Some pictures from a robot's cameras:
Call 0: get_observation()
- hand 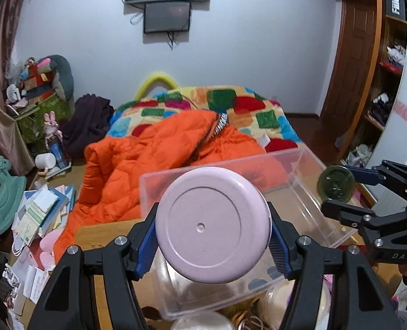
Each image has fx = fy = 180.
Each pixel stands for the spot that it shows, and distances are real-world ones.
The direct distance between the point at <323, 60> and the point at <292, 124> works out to 1017mm.
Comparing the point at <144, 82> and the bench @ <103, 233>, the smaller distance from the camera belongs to the bench @ <103, 233>.
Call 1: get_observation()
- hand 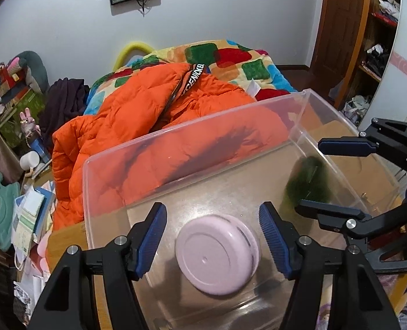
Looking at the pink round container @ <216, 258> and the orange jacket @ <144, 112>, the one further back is the orange jacket.
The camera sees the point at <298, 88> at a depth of 1606mm.
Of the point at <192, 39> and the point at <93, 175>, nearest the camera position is the point at <93, 175>.
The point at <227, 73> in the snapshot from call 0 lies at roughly 1613mm from the camera.
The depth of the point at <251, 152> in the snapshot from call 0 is 391mm.
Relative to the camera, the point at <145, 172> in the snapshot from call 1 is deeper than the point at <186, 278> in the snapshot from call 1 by 27mm.
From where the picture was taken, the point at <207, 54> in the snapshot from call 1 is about 710mm away.
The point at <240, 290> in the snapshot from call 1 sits 129mm from the camera.
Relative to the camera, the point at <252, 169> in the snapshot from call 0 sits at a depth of 248mm.
